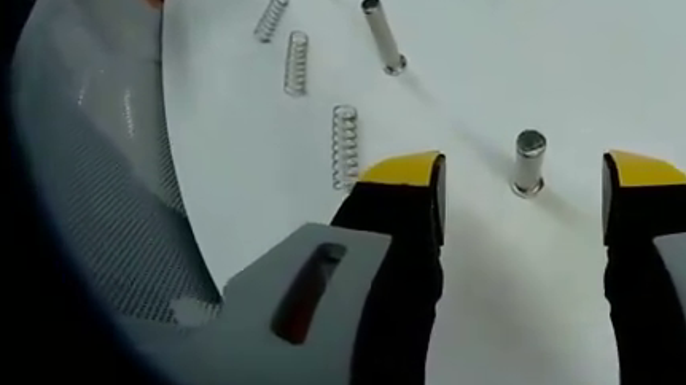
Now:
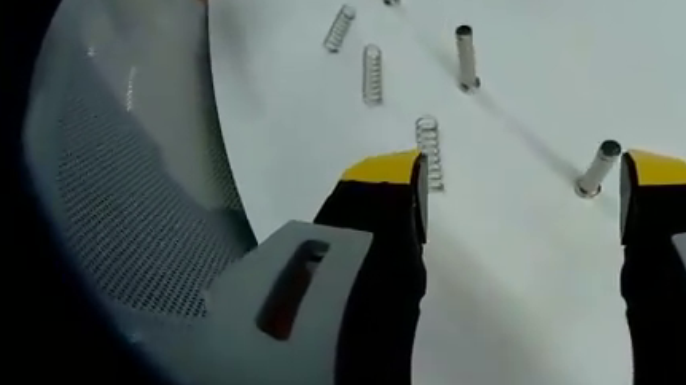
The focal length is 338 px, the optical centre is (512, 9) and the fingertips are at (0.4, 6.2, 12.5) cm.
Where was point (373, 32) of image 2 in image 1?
[305, 18]
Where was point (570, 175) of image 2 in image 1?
[504, 170]
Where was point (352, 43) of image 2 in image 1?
[284, 31]
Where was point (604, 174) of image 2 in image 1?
[538, 169]
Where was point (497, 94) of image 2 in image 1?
[424, 75]
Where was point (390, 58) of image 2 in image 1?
[317, 43]
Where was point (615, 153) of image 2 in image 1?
[538, 146]
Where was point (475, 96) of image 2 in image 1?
[401, 79]
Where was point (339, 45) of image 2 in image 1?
[271, 34]
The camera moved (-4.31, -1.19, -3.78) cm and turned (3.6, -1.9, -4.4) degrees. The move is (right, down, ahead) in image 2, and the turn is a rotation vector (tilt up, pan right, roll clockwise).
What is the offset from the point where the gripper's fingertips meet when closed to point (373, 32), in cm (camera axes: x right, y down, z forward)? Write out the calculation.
Match in image 1: (305, 18)
Lens distortion: too large to triangulate
Depth by eye ≈ 29.9 cm
Right of the camera ≈ -13.1 cm
Down from the camera ≈ 2.2 cm
Offset = (right, down, depth) - fingertips = (-13.1, 2.2, 29.9) - (0.4, 6.2, 12.5) = (-13.5, -4.0, 17.4) cm
If I closed now, would that point be between the fingertips? no
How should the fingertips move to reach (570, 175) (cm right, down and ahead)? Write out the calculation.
Match in image 1: (504, 170)
Lens distortion: too large to triangulate
Depth by eye ≈ 20.1 cm
Right of the camera ≈ 3.8 cm
Down from the camera ≈ 10.9 cm
Offset = (right, down, depth) - fingertips = (3.8, 10.9, 20.1) - (0.4, 6.2, 12.5) = (3.4, 4.7, 7.6) cm
If I closed now, would that point be between the fingertips? no
